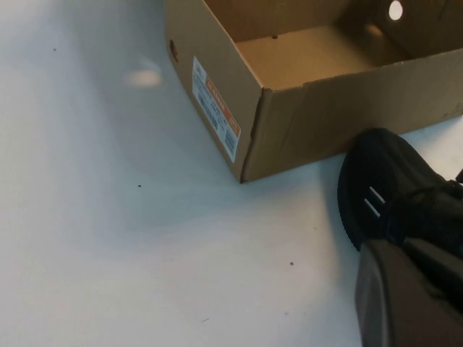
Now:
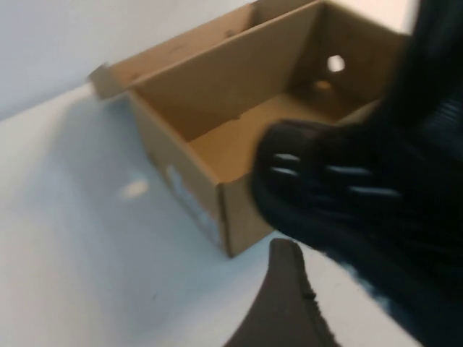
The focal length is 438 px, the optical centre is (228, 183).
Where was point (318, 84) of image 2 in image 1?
[370, 28]
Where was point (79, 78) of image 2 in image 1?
out of view
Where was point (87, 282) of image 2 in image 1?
[71, 162]
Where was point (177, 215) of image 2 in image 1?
[188, 120]
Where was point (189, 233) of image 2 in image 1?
[197, 143]
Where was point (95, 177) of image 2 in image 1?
[103, 53]
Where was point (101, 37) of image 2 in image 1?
out of view
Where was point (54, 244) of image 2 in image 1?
[41, 111]
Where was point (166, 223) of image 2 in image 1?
[173, 125]
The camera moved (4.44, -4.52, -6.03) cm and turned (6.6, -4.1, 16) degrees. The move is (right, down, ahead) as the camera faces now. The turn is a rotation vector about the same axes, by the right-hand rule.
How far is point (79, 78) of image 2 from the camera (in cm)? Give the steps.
Match in image 1: out of view, so can't triangulate
Depth by eye ≈ 77.0 cm
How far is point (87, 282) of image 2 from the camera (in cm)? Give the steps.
Match in image 1: (71, 162)
Lens distortion: small
Without the rotation = (71, 162) rotated by (-6.6, 4.1, -16) degrees = (112, 251)
Parallax in y = 251 − 282 = -31 px
Pixels from centre = 251 − 183 = 68 px
Depth = (focal length × move down − pixels from centre × move ahead) / parallax = (438 × (-4.52) − 68 × (-6.03)) / (-31) = (-1979.76 − (-410.04)) / (-31) = -1569.72 / (-31) = 50.6 cm
